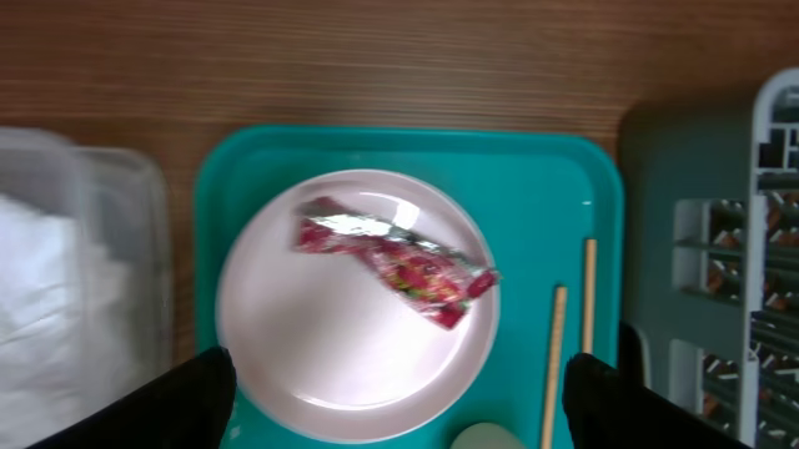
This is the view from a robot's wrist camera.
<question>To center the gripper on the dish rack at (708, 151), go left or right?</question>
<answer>right</answer>
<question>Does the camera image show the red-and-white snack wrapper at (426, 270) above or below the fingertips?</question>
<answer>above</answer>
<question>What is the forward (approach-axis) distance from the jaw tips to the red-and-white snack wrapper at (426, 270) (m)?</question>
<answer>approximately 0.150 metres</answer>
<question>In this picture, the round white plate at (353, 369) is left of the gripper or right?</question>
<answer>left</answer>
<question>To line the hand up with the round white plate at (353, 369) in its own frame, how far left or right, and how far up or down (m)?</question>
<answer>0.034 metres to the left, then 0.152 metres down</answer>
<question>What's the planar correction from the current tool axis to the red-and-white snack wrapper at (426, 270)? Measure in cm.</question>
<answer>1.7 centimetres to the right, then 6.7 centimetres down</answer>
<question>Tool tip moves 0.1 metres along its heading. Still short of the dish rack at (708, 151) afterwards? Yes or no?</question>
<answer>yes</answer>
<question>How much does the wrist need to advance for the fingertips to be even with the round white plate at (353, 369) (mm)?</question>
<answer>approximately 149 millimetres</answer>
